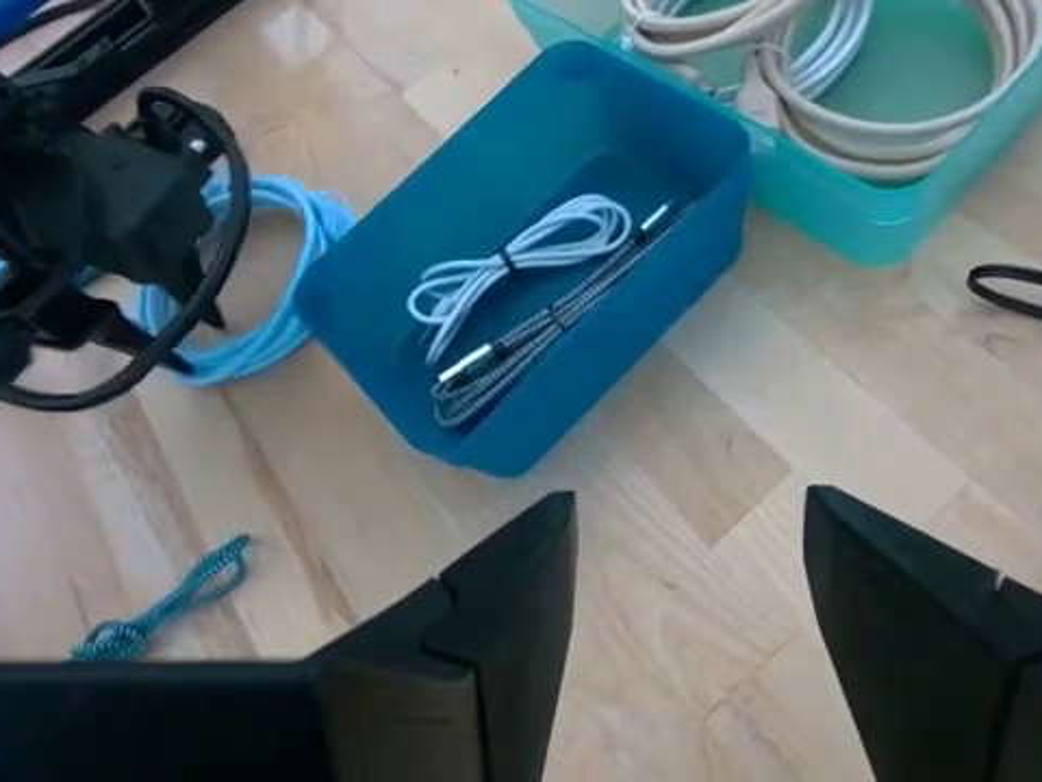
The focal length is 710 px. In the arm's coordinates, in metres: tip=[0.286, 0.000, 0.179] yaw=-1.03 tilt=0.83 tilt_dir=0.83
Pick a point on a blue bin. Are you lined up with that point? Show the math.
Blue bin: pixel (589, 129)
Spot straight below the gripper: (787, 636)
Offset right in the picture: about -0.077 m
Offset up in the picture: about 0.256 m
Picture right, in the arm's axes = (cos(yaw), sin(yaw)) = (cos(-1.03), sin(-1.03)) = (0.515, -0.857)
Picture up, in the arm's axes = (-sin(yaw), cos(yaw)) = (0.857, 0.515)
Move = offset right * picture right + offset up * picture up = -0.077 * (0.515, -0.857) + 0.256 * (0.857, 0.515) = (0.180, 0.198) m
New position = tip + move = (0.286, 0.000) + (0.180, 0.198) = (0.466, 0.198) m
Distance to move = sqrt(0.180^2 + 0.198^2) = 0.268 m
Lined up (within 0.02 m)? 0.268 >= 0.02, so no
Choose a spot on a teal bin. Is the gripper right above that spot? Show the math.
Teal bin: pixel (869, 218)
Spot straight below the gripper: (787, 636)
Offset right in the picture: about 0.051 m
Offset up in the picture: about 0.156 m
Picture right, in the arm's axes = (cos(yaw), sin(yaw)) = (cos(-1.03), sin(-1.03)) = (0.515, -0.857)
Picture up, in the arm's axes = (-sin(yaw), cos(yaw)) = (0.857, 0.515)
Move = offset right * picture right + offset up * picture up = 0.051 * (0.515, -0.857) + 0.156 * (0.857, 0.515) = (0.160, 0.037) m
New position = tip + move = (0.286, 0.000) + (0.160, 0.037) = (0.446, 0.037) m
Distance to move = sqrt(0.160^2 + 0.037^2) = 0.164 m
Lined up (within 0.02 m)? 0.164 >= 0.02, so no
